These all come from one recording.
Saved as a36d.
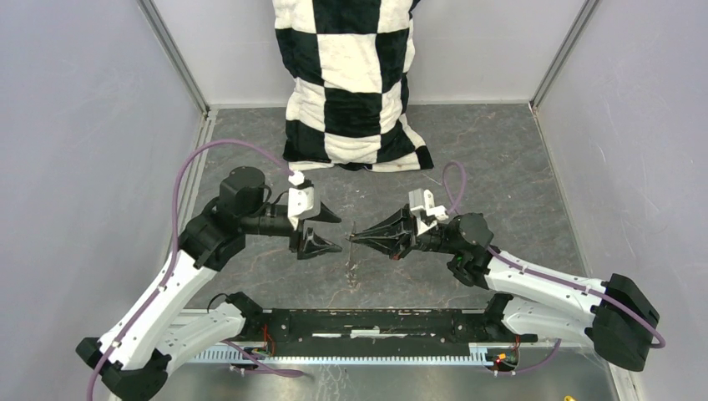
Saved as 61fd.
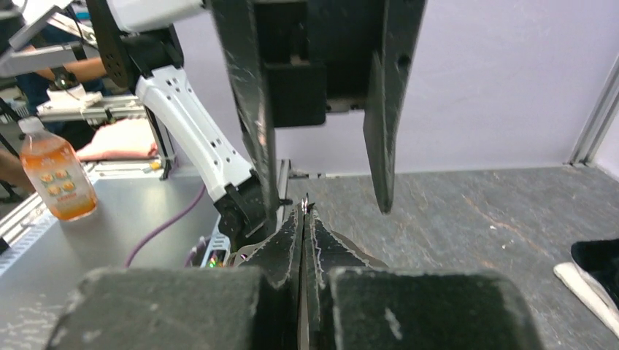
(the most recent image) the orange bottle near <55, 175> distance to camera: 57.3 cm
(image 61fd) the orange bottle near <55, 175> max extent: 18.1 cm
